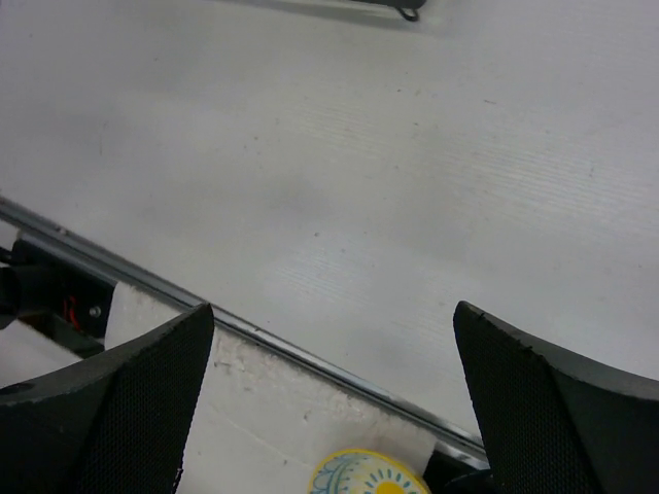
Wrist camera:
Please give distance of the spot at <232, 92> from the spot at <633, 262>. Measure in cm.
40.2
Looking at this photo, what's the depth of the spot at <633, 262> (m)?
0.302
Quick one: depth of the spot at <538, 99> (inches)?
12.7
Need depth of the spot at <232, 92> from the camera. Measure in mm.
430
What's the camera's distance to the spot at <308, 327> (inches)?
16.1
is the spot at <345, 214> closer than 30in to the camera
yes
